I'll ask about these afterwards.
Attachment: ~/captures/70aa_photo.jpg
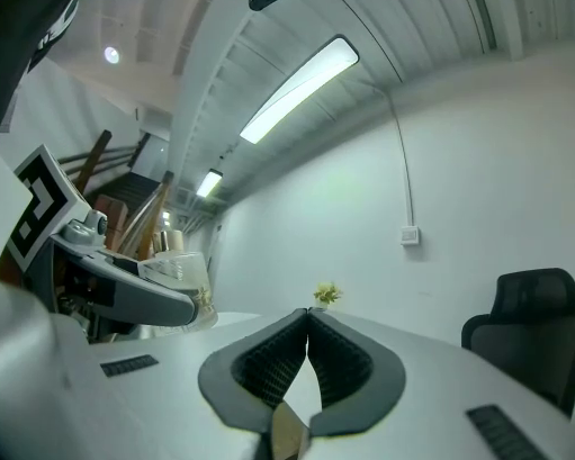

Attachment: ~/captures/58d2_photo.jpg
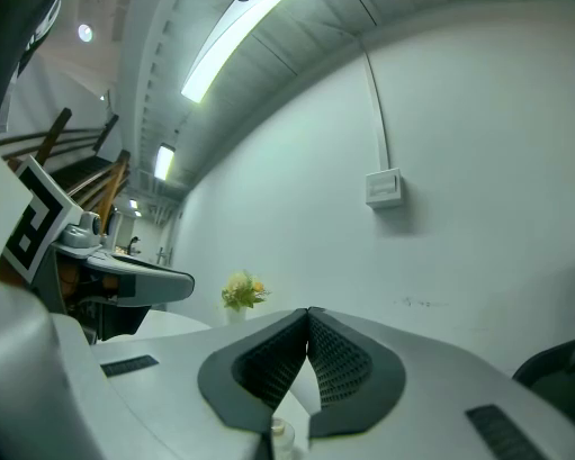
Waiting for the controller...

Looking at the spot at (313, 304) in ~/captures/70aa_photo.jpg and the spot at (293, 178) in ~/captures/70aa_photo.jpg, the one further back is the spot at (293, 178) in ~/captures/70aa_photo.jpg.
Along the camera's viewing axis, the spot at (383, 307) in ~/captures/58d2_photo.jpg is 0.3 metres out.
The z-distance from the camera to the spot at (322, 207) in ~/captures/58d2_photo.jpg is 0.5 metres.
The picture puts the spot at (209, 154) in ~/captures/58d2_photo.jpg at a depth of 2.4 metres.
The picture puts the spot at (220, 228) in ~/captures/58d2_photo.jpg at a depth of 1.2 metres.
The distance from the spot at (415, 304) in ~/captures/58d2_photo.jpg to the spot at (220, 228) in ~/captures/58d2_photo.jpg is 1.2 metres.
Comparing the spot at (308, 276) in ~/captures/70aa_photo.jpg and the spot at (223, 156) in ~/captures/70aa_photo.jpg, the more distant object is the spot at (223, 156) in ~/captures/70aa_photo.jpg.
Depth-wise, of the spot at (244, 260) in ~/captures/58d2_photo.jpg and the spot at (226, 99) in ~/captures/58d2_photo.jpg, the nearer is the spot at (244, 260) in ~/captures/58d2_photo.jpg.
